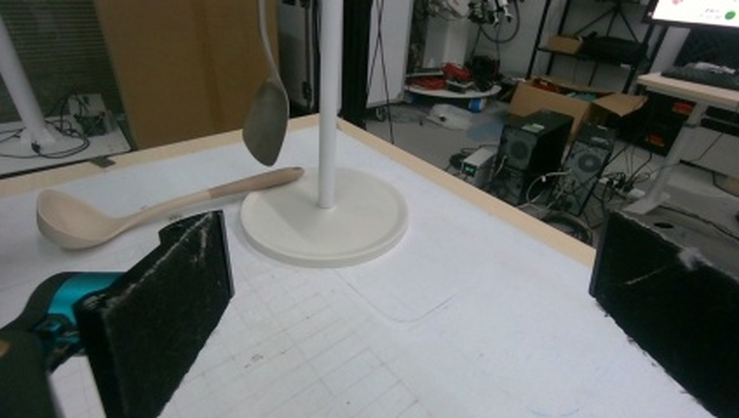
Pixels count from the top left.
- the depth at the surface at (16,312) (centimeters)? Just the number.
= 33.0
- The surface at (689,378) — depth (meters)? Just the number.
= 0.064
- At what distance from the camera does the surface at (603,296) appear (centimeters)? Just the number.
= 8.1
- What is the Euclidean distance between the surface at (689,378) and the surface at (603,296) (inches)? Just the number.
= 0.8
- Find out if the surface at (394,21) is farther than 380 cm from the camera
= No.
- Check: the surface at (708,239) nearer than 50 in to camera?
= No.
